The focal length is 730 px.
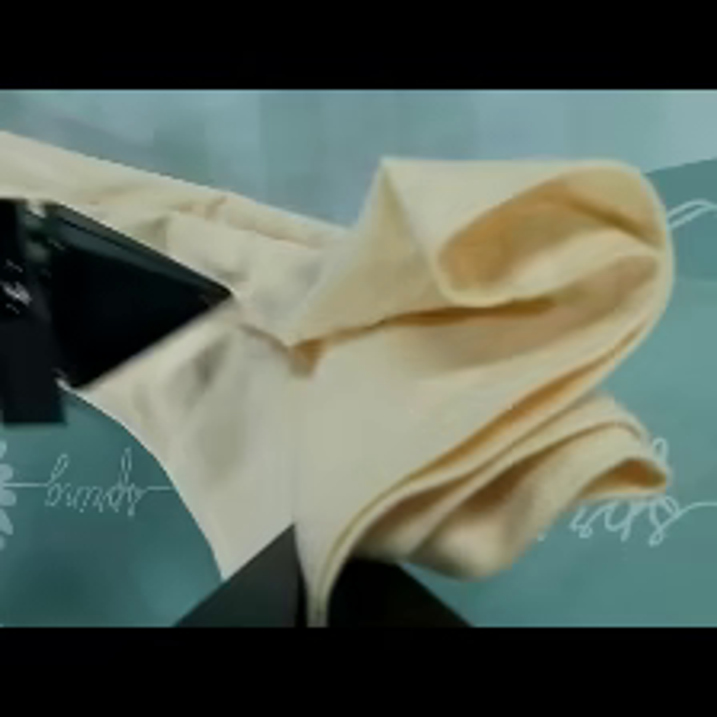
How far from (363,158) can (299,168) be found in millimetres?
39

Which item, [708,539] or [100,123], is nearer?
[708,539]

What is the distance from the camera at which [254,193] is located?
1.333 feet

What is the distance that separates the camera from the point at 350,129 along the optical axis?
0.369 m

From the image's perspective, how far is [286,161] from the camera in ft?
1.286

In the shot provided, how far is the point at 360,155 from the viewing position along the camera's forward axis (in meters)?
0.368

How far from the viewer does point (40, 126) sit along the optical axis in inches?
19.34

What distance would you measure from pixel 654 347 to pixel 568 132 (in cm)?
9.9

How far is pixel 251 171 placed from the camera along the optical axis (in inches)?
15.93

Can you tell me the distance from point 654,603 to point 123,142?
38.6 centimetres

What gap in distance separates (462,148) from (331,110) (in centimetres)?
7.6

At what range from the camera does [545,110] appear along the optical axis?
0.318 meters

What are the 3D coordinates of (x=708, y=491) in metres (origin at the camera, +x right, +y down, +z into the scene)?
(0.157, 0.037, 0.290)

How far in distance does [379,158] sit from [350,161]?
1.6 cm

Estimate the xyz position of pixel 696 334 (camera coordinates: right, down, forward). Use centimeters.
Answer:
(15.2, -2.5, 29.1)

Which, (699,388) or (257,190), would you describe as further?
(257,190)

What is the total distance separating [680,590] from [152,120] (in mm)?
374

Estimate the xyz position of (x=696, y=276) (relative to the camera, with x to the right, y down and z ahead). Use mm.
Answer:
(152, -48, 290)

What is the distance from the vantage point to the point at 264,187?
40.2 centimetres

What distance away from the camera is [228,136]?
0.410m

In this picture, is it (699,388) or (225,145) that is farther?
(225,145)
